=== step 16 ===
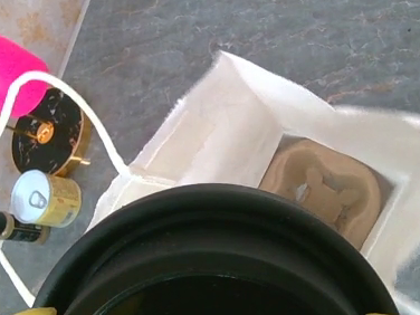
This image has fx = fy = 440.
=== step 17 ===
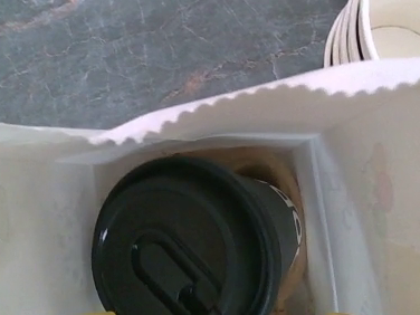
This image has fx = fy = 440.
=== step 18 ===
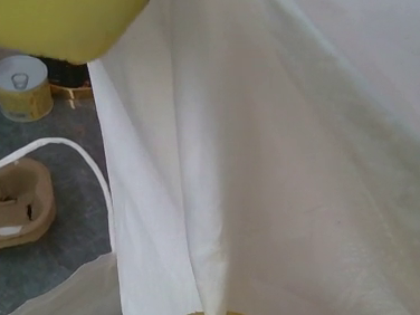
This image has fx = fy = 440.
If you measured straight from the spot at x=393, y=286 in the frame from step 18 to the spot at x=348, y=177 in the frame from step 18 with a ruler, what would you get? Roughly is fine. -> 5 centimetres
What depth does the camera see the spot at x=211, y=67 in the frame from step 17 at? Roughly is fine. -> 33 centimetres
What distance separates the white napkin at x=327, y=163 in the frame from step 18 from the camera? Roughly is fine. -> 18 centimetres
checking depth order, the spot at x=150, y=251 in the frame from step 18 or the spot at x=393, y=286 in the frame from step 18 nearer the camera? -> the spot at x=150, y=251 in the frame from step 18
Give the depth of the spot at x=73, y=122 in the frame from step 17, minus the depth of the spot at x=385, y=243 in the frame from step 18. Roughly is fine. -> 14 centimetres
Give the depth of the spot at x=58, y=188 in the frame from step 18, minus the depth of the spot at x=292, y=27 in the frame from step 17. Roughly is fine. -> 25 centimetres
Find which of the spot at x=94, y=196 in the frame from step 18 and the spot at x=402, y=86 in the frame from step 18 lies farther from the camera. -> the spot at x=94, y=196 in the frame from step 18
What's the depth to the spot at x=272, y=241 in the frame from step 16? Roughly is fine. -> 9 centimetres
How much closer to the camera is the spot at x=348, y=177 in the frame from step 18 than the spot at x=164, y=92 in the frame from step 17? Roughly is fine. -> 14 centimetres
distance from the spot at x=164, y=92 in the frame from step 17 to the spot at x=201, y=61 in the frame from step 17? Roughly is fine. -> 4 centimetres
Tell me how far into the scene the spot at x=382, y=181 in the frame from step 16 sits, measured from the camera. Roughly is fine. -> 45 centimetres
